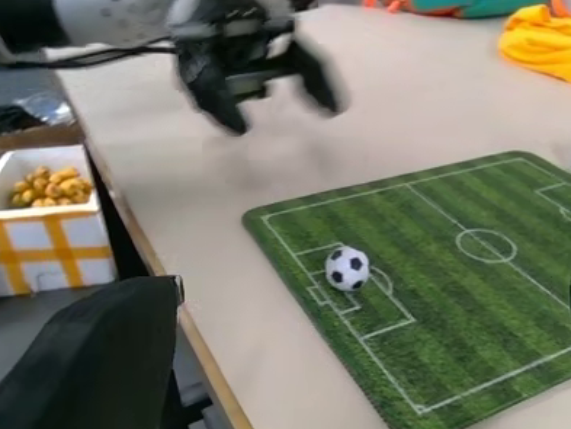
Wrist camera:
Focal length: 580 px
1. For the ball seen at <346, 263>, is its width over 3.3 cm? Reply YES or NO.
NO.
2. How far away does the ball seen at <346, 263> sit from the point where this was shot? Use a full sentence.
From the lens, the ball seen at <346, 263> is about 29.6 cm away.
